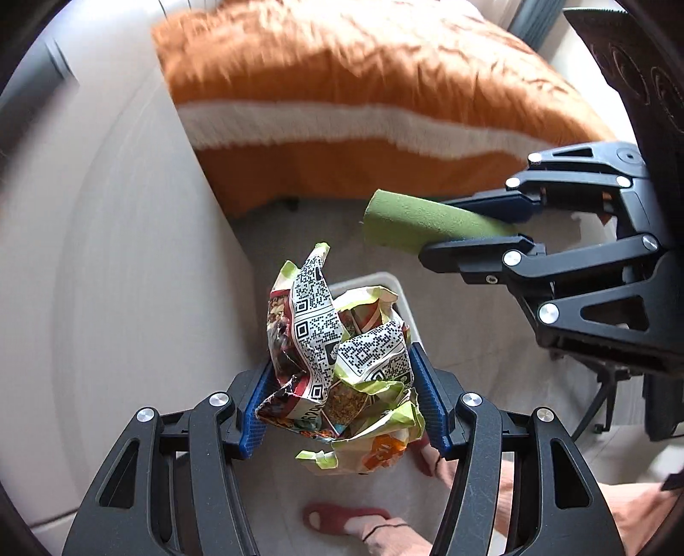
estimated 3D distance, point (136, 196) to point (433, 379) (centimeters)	21.9
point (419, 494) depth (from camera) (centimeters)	56.3
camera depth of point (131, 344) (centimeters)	12.7
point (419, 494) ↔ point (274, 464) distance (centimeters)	42.2
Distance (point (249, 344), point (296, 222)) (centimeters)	43.7
